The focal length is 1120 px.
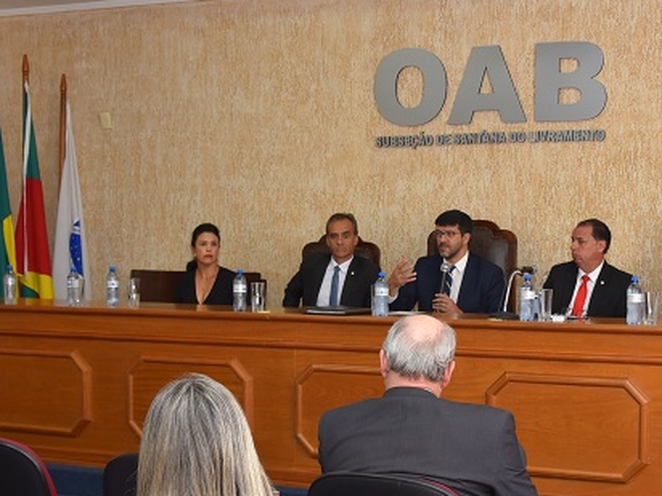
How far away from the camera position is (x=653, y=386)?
461 centimetres

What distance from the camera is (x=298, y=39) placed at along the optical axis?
25.7 ft

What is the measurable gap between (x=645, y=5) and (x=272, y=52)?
8.55 feet

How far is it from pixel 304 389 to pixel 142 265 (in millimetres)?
3387

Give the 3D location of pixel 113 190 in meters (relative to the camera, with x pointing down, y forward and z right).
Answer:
(-0.43, 8.55, -1.62)

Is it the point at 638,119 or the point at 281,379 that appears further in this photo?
the point at 638,119

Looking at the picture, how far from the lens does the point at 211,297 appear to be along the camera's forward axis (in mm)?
6967

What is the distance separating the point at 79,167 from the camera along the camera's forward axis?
866cm

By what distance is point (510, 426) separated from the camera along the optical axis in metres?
2.72

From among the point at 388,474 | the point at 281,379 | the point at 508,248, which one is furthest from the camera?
the point at 508,248

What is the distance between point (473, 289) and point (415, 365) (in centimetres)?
348

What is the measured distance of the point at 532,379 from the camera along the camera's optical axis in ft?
15.9

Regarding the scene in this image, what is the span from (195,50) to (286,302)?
2.26 metres

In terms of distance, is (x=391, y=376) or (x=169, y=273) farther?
(x=169, y=273)

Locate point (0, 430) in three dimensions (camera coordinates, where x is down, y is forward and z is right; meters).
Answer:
(1.02, 6.32, -1.82)

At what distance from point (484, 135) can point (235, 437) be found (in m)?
5.63

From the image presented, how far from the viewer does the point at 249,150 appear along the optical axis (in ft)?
26.3

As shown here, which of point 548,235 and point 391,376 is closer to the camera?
point 391,376

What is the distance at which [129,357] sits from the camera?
5868 millimetres

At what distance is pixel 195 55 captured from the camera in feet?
26.9

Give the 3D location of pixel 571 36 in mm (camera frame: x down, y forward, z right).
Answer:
(-1333, 6972, 1509)

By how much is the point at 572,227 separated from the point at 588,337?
237cm

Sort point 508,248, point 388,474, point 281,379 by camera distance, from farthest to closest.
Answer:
point 508,248 → point 281,379 → point 388,474
